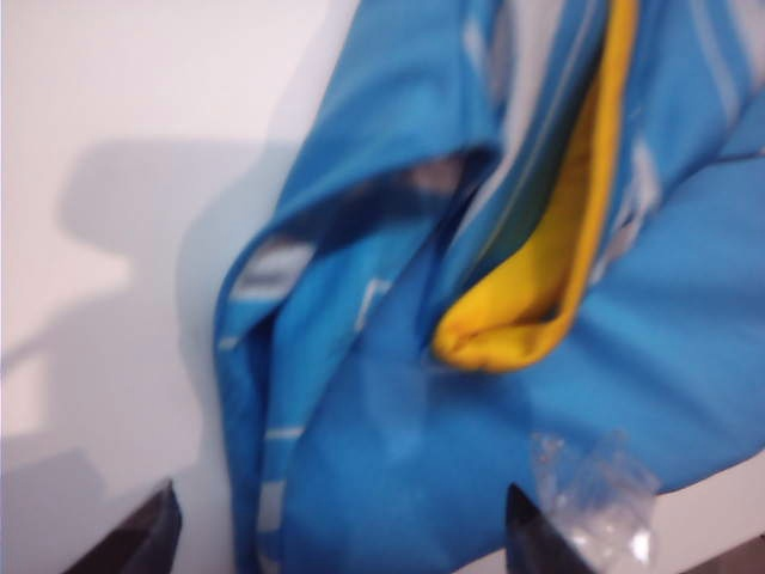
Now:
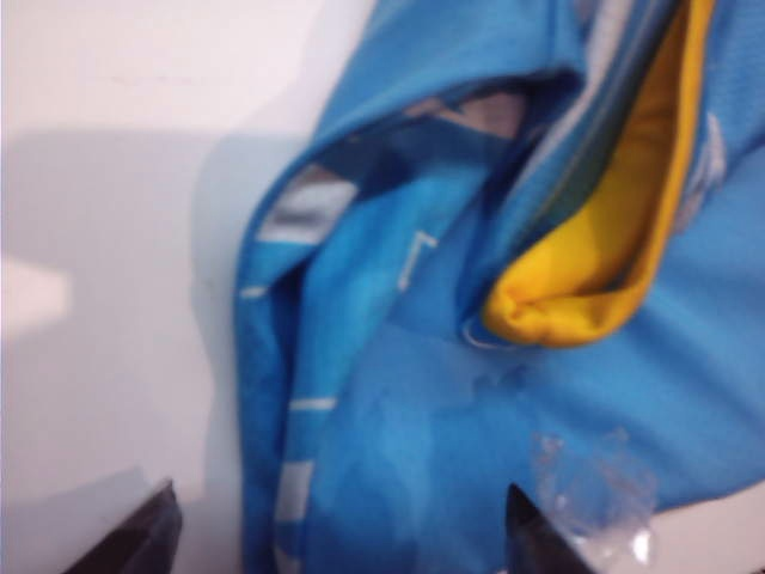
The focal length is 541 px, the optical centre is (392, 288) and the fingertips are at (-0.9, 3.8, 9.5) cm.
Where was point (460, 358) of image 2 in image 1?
[422, 380]
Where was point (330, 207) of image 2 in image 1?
[292, 266]
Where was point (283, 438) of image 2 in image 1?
[261, 462]
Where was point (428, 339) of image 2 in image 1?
[392, 365]
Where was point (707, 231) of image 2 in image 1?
[651, 248]
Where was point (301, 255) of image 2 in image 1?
[268, 310]
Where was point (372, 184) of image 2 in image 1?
[329, 243]
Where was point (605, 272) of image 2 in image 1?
[541, 302]
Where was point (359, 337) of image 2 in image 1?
[321, 375]
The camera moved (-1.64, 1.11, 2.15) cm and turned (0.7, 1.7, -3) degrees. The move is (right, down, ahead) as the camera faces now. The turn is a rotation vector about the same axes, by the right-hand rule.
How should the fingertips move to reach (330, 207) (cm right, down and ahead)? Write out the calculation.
In image 1: (292, 266)
Lens distortion: small
With the camera's turn undone = (292, 266) rotated by (-0.7, -1.7, 3) degrees = (276, 267)
Disparity in y = 267 - 207 = 60 px
Pixels from centre = 267 - 288 = -21 px
Depth = (focal length * move down - pixels from centre * move ahead) / disparity = (541 * 1.11 - (-21) * 2.15) / 60 = (600.51 - (-45.15)) / 60 = 645.66 / 60 = 10.8 cm
Right of the camera = (x - centre x) * depth / focal length = (330 - 392) * 10.8 / 541 = -1.2 cm
Down from the camera = (y - centre y) * depth / focal length = (207 - 288) * 10.8 / 541 = -1.6 cm
Offset = (right, down, depth) - fingertips = (-1.2, -1.6, 10.8) - (-0.9, 3.8, 9.5) = (-0.3, -5.4, 1.3) cm
Between the fingers? no
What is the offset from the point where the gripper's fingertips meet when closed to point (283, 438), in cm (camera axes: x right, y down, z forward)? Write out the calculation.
In image 1: (261, 462)
Lens distortion: small
With the camera's turn undone = (261, 462) rotated by (-0.7, -1.7, 3) degrees = (234, 463)
Disparity in x = 234 - 283 = -49 px
Pixels from centre = 234 - 392 = -158 px
Depth = (focal length * move right - pixels from centre * move ahead) / disparity = (541 * (-1.64) - (-158) * 2.15) / (-49) = (-887.24 - (-339.7)) / (-49) = -547.54 / (-49) = 11.2 cm
Right of the camera = (x - centre x) * depth / focal length = (283 - 392) * 11.2 / 541 = -2.3 cm
Down from the camera = (y - centre y) * depth / focal length = (438 - 288) * 11.2 / 541 = 3.1 cm
Offset = (right, down, depth) - fingertips = (-2.3, 3.1, 11.2) - (-0.9, 3.8, 9.5) = (-1.4, -0.7, 1.7) cm
Between the fingers? no
